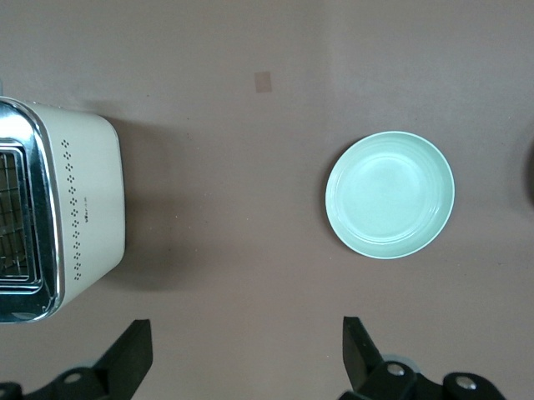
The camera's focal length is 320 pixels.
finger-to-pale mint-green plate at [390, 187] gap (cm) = 40.8
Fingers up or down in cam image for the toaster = up
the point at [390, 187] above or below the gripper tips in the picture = above
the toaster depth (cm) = 35.2
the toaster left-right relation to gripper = left
